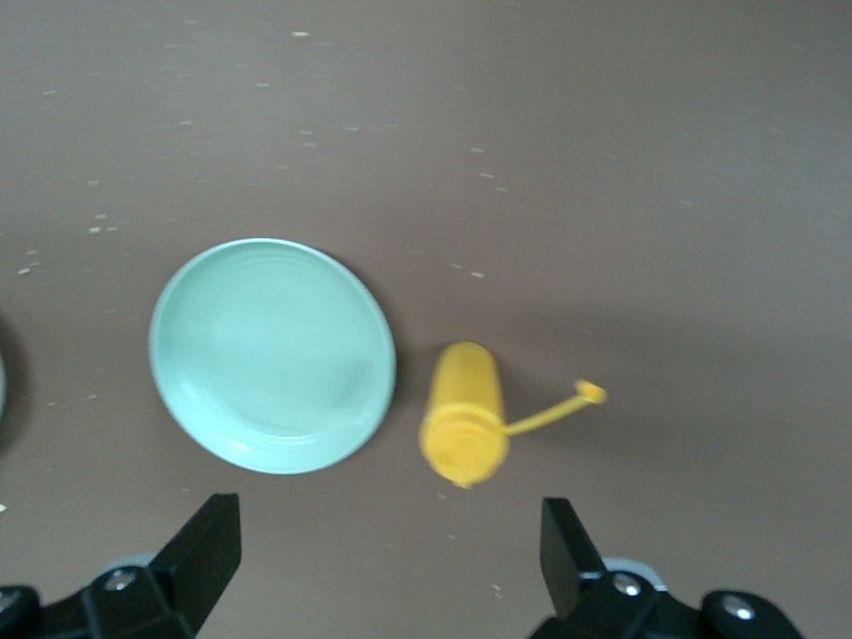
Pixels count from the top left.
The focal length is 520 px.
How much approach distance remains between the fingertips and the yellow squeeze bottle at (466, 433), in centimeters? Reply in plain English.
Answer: The fingertips would come level with the yellow squeeze bottle at (466, 433) after a forward move of 12.3 centimeters.
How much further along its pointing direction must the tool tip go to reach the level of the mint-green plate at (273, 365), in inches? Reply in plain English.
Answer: The axial distance from the jaws to the mint-green plate at (273, 365) is 10.8 inches.
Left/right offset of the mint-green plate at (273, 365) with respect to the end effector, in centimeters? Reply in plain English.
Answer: Seen from the wrist camera, the mint-green plate at (273, 365) is offset from the fingertips by 11.9 centimeters left.
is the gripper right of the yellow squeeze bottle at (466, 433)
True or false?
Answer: False
